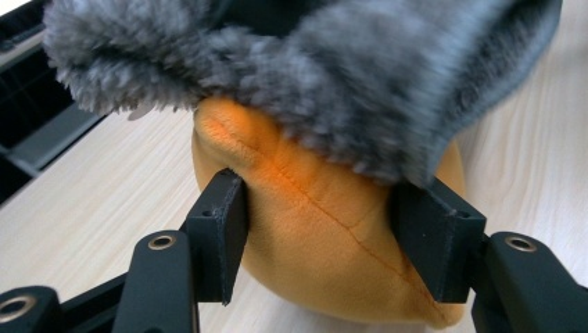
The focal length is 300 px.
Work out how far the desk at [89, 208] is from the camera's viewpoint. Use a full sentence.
Measured from the camera, the desk at [89, 208] is 0.313 m away.
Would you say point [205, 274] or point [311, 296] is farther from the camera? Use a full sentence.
In this photo, of point [205, 274] and point [311, 296], the more distant one is point [311, 296].
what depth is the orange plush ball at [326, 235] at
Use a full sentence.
The distance from the camera to the orange plush ball at [326, 235] comes out to 0.084 m.
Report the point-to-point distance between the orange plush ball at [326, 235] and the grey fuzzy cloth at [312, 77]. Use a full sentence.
The 3D distance between the orange plush ball at [326, 235] and the grey fuzzy cloth at [312, 77] comes to 0.043 m.
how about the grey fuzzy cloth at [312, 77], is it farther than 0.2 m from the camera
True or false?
False.
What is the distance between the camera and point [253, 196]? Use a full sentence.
From the lens, point [253, 196] is about 0.086 m away.
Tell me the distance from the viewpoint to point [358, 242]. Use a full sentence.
From the viewpoint of this photo, point [358, 242] is 0.085 m away.
